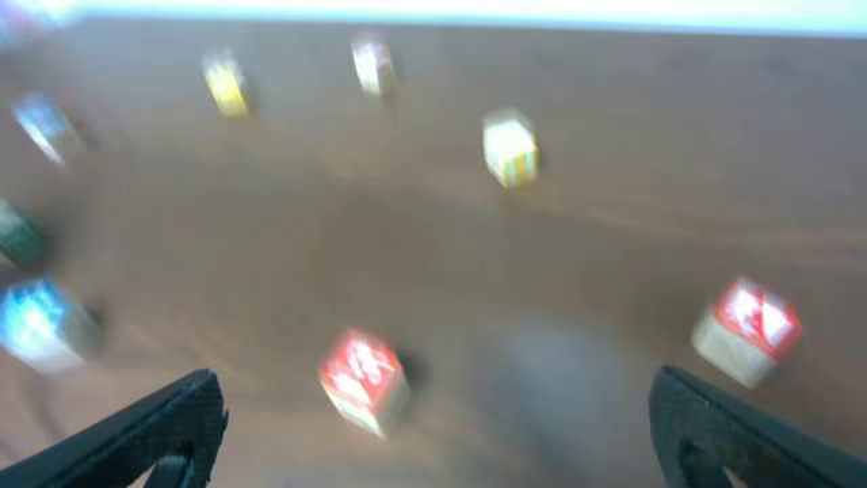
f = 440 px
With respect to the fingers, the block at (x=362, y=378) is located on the left.
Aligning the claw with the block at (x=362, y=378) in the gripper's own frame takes 3.4 centimetres to the left and 8.1 centimetres down.
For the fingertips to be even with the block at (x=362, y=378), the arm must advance 9.7 centimetres.
